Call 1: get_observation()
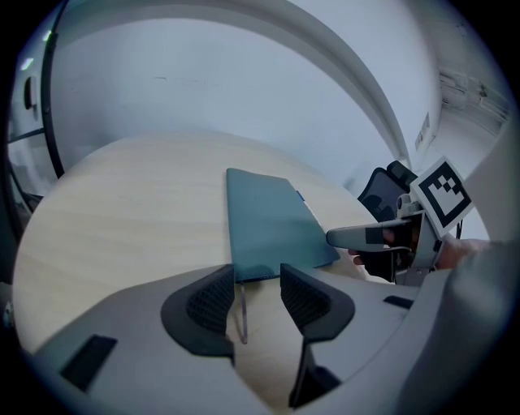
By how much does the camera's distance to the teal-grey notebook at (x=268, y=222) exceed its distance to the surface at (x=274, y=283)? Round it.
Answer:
4 cm
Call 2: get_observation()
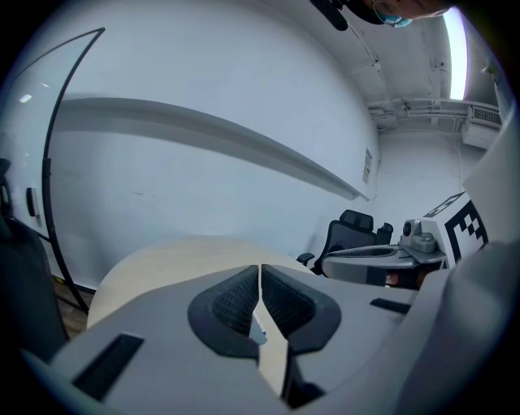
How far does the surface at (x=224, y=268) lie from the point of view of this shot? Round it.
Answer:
57 cm
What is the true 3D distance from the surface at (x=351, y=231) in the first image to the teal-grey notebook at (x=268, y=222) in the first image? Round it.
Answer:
11 cm
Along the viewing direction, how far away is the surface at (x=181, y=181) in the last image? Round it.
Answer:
68 cm
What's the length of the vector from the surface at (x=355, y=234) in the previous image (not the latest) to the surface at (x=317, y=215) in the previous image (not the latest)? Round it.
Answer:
14 cm
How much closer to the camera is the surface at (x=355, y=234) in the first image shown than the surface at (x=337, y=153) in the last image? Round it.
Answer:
99 cm
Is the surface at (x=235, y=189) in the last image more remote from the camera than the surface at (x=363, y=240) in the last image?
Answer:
No
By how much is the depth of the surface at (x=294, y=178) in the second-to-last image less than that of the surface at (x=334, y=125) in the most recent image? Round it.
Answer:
62 cm
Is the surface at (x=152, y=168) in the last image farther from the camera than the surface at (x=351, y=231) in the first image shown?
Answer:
Yes
